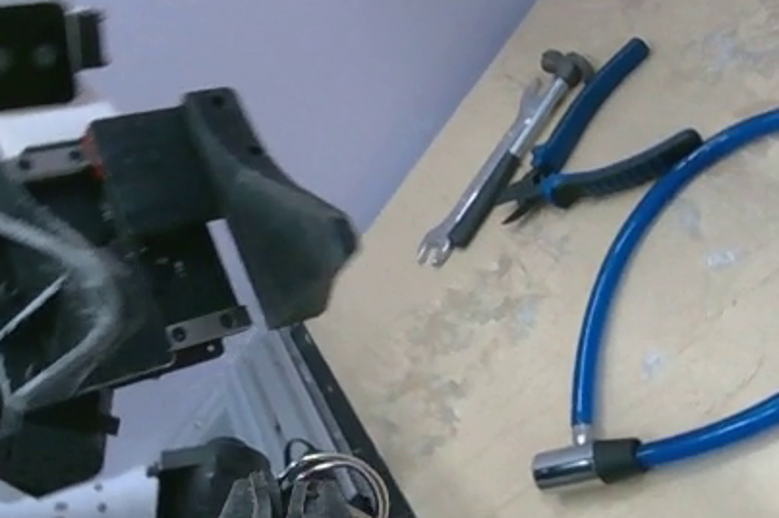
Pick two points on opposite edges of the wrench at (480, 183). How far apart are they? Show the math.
Real size ~ 19.2 cm
Edge pixels: (424, 263), (573, 54)
Size in pixels = sqrt((573 - 424)**2 + (263 - 54)**2) = 257 px
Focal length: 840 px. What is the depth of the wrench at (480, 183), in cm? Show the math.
Depth = focal length * real size / size in pixels = 840 * 19.2 / 257 = 62.8 cm
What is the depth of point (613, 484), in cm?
46.2
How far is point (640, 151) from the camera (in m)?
0.55
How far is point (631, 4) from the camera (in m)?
0.61
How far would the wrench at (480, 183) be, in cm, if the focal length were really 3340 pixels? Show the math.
Depth = focal length * real size / size in pixels = 3340 * 19.2 / 257 = 249.5 cm
